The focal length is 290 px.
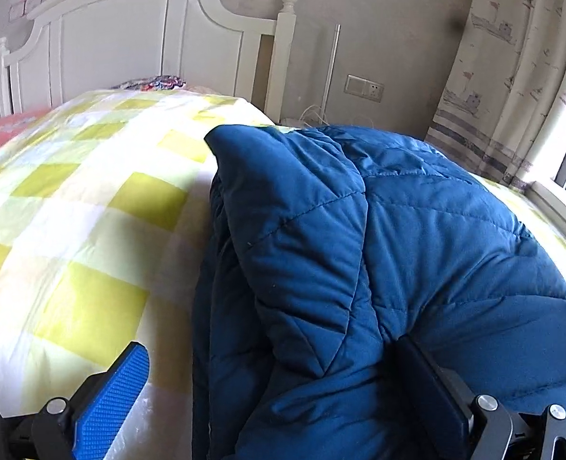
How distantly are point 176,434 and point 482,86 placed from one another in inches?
50.93

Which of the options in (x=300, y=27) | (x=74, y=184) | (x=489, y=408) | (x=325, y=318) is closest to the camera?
(x=489, y=408)

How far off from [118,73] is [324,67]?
900mm

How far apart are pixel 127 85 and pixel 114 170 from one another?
956mm

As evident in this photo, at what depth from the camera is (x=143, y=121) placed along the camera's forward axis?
33.0cm

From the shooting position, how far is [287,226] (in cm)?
11.1

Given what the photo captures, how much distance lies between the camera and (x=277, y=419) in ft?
0.260

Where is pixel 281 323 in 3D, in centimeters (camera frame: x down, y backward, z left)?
(3.3, -9.9, 0.1)

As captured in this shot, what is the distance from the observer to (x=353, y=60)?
1099 mm

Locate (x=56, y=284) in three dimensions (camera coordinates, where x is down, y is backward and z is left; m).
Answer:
(0.029, -0.136, 0.138)

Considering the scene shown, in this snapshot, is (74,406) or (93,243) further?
(93,243)

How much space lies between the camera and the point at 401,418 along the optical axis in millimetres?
80

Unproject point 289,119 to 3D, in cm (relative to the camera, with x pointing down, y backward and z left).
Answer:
(-48.9, -122.5, -3.0)

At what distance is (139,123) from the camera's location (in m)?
0.325

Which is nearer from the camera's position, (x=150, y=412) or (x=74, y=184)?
(x=150, y=412)

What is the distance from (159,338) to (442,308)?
0.148 meters

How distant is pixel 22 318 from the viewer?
114mm

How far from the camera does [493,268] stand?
11.5cm

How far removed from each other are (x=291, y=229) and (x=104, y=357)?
0.119 metres

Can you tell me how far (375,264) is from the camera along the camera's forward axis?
4.37 inches

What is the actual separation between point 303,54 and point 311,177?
1.203 meters

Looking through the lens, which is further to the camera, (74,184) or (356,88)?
(356,88)

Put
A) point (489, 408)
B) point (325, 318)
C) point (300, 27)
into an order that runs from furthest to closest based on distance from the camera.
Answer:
point (300, 27) → point (325, 318) → point (489, 408)
